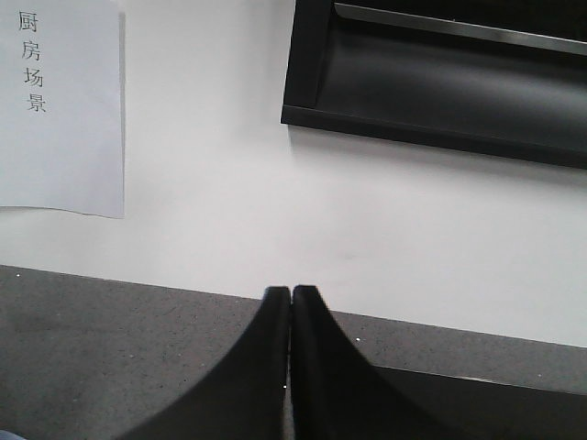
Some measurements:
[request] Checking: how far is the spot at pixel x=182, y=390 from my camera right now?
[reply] 544 millimetres
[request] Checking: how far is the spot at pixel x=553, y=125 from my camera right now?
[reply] 518 millimetres
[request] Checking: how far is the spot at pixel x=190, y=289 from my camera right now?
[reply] 703 millimetres
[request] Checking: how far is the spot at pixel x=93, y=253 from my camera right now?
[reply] 683 millimetres
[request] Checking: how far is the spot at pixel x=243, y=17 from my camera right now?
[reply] 524 millimetres
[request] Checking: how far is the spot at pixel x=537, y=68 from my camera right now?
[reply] 500 millimetres
